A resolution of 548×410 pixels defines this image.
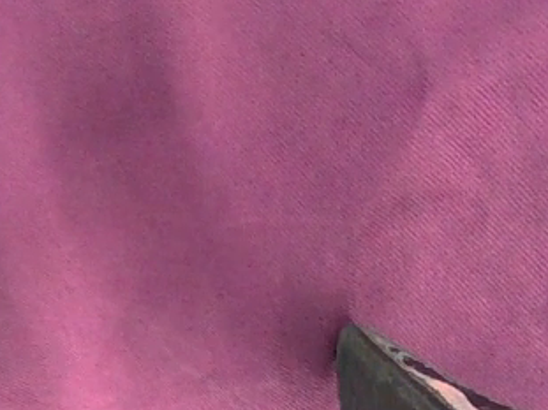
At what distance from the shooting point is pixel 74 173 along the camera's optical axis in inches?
5.87

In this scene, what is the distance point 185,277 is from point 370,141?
0.146 feet

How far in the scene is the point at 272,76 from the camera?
140 mm

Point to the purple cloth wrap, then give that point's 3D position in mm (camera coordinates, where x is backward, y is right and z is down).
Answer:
[370,88], at (-139, 16, -20)

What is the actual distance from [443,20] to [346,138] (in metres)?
0.025

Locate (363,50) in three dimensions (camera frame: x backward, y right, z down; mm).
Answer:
(-137, 15, -26)

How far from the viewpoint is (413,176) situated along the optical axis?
142 millimetres

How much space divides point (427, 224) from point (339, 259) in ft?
0.056

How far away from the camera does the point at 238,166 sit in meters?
0.145

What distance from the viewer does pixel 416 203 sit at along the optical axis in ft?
0.469

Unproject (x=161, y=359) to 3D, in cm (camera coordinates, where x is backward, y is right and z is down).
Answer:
(-15.8, -2.4, 3.3)

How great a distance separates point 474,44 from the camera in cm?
13.5

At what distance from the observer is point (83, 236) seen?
152mm

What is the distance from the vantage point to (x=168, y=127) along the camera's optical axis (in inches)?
5.68
